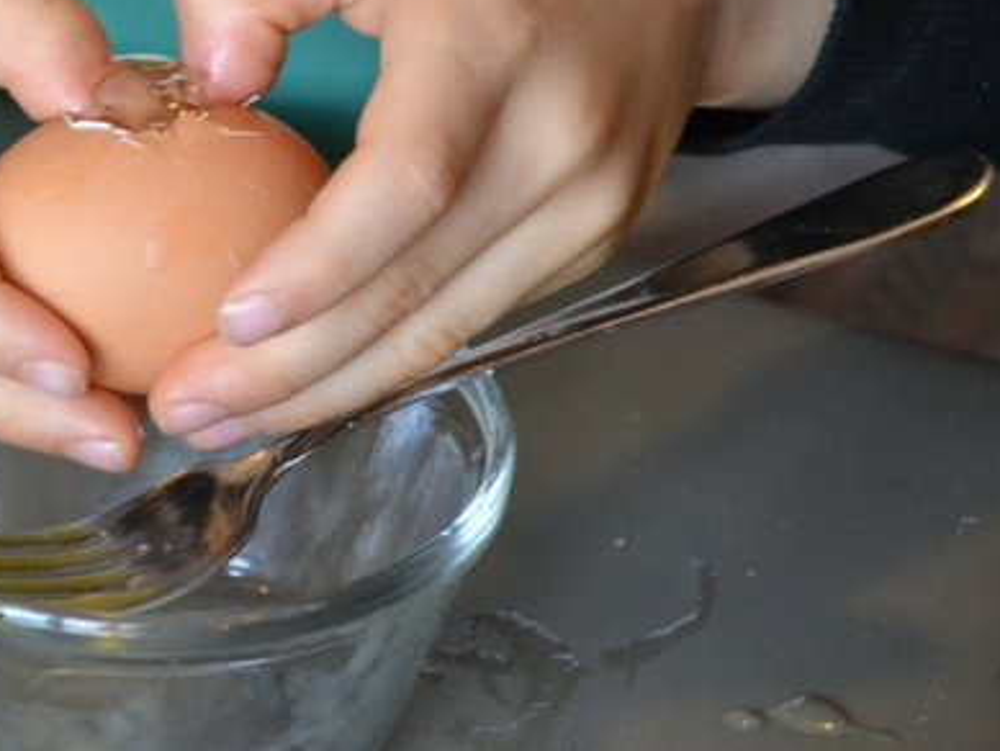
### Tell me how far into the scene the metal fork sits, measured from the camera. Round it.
Looking through the camera, the metal fork is about 40 centimetres away.

